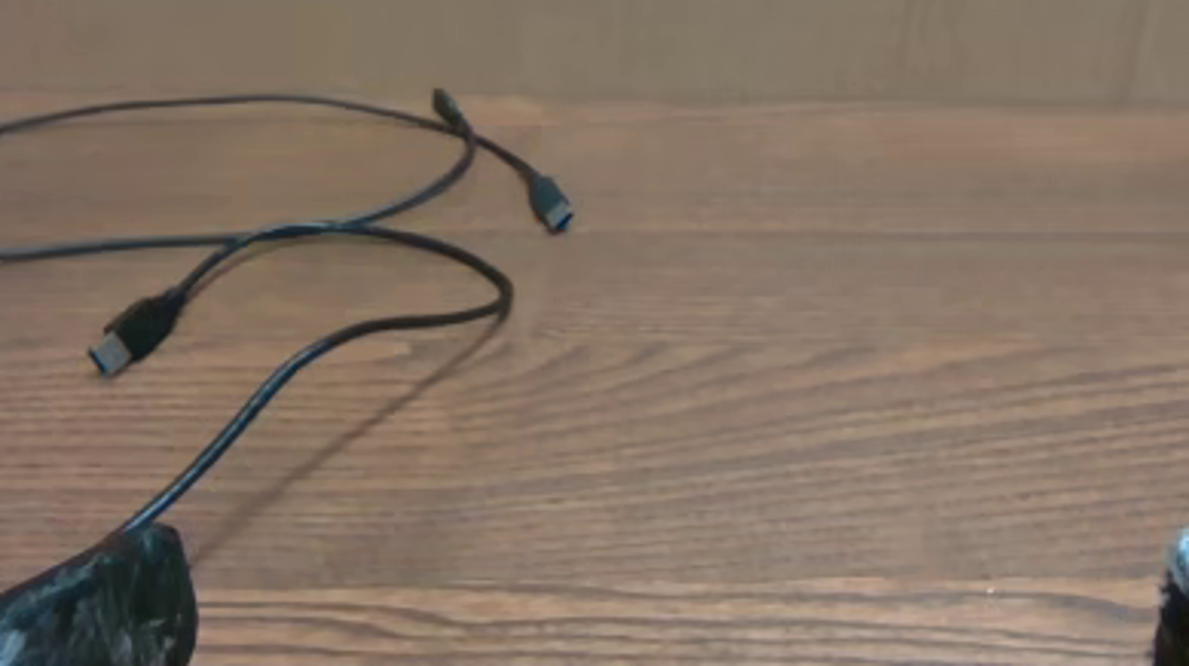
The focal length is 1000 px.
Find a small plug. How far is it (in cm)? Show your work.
Position in the image: (142, 328)
Edges: (98, 370), (174, 294)
Span in the image = √((174 − 98)² + (370 − 294)²) = 107 px
Physical span ≈ 4.3 cm
Distance from the camera = focal length × physical span ÷ span in the image = 1000 × 4.3 ÷ 107 = 40.2 cm
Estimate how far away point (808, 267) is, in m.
0.455
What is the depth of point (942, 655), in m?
0.280
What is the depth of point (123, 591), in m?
0.083
